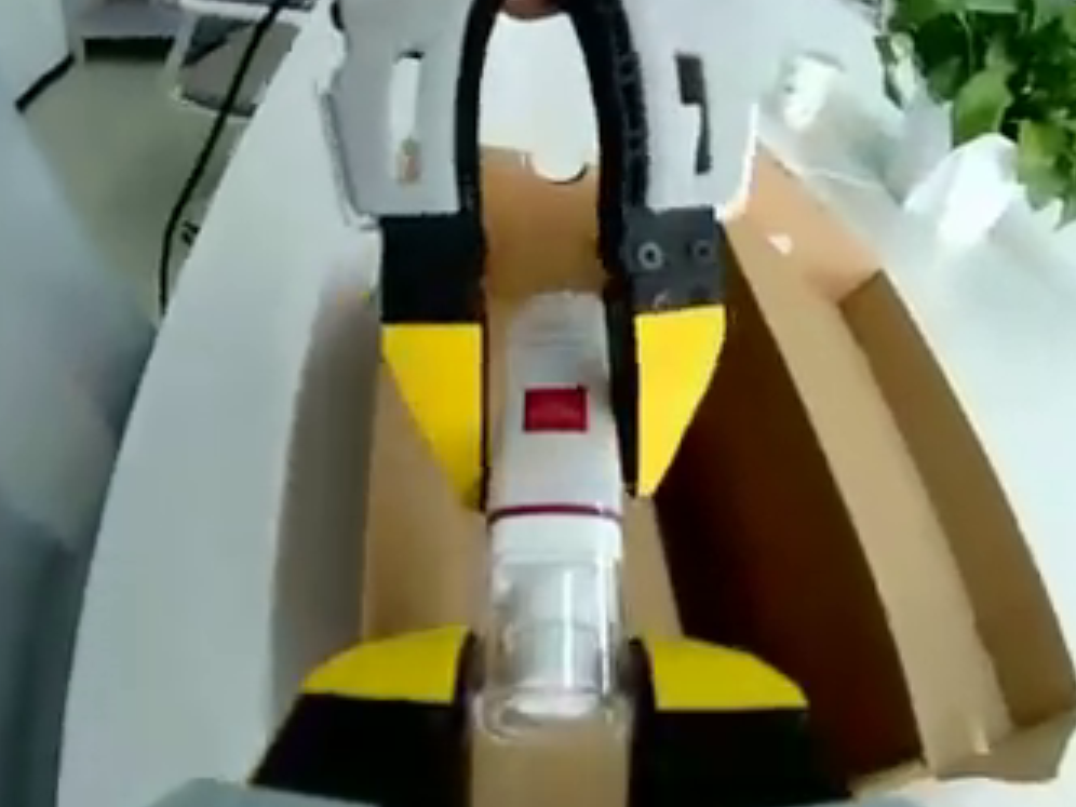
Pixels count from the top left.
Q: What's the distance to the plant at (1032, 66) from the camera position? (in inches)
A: 18 in
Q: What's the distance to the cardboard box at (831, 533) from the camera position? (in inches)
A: 9 in
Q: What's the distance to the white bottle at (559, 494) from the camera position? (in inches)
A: 6 in
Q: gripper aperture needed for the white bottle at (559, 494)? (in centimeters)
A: 3 cm
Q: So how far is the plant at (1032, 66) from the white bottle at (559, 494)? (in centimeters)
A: 59 cm
